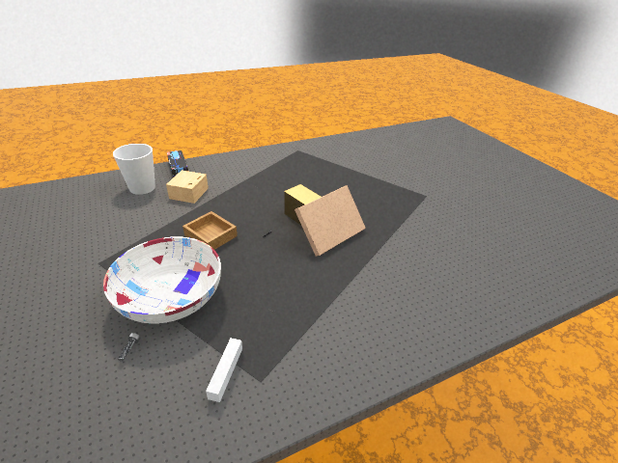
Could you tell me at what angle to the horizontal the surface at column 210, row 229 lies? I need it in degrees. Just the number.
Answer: 1
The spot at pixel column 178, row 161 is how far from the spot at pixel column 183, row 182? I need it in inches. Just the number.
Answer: 4.8
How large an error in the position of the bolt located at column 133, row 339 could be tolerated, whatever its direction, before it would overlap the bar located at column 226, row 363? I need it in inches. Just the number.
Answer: 5.1
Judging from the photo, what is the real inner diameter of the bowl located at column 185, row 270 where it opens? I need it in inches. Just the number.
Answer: 6.6
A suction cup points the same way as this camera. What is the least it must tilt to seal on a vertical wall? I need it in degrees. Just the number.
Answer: 38
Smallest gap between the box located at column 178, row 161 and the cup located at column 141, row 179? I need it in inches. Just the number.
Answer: 1.6
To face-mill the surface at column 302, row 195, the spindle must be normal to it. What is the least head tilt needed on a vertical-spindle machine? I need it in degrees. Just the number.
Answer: 1
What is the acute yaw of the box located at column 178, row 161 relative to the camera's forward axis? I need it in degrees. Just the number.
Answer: 25
